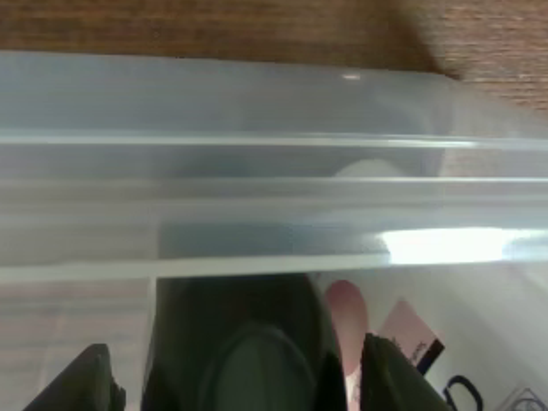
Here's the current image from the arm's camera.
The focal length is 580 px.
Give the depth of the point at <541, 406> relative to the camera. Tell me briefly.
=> 0.092 m or so.
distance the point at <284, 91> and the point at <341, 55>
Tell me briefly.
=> That's roughly 0.018 m.
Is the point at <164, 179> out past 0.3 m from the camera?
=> No
